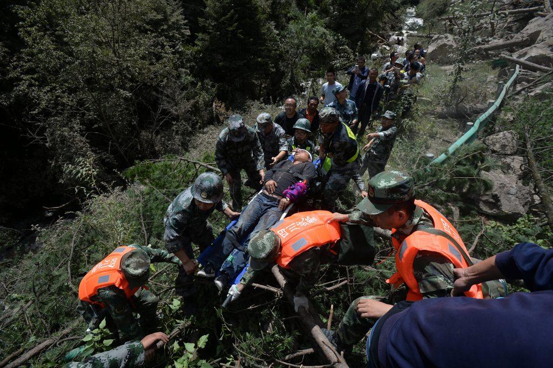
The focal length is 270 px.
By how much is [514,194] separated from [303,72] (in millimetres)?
10972

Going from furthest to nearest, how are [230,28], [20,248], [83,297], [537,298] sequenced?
[230,28] → [20,248] → [83,297] → [537,298]

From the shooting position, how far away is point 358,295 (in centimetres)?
335

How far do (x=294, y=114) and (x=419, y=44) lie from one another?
7.18m

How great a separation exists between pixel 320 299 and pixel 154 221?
3189 mm

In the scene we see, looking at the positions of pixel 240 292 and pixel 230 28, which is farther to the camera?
pixel 230 28

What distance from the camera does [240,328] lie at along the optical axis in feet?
10.0

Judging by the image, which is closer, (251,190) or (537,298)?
(537,298)

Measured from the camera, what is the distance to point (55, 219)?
10.1m

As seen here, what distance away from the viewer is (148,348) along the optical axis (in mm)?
2795

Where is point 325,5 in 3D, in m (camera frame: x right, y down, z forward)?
(2.73, -9.99, 14.90)

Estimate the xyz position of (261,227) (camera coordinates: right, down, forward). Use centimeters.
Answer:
(-21, 59, 362)

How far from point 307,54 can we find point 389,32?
5795 mm

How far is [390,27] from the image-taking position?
53.2 ft

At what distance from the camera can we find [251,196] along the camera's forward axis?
5.35 meters

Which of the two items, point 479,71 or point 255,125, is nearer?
point 255,125

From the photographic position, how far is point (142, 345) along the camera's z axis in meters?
2.69

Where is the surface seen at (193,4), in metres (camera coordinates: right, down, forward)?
(-4.41, -9.50, 14.09)

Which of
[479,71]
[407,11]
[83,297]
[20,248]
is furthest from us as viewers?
[407,11]

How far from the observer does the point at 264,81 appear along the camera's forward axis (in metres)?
13.4

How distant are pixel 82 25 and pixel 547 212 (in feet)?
40.8

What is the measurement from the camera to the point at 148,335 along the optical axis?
9.37 feet

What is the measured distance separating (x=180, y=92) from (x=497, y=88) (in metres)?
11.2
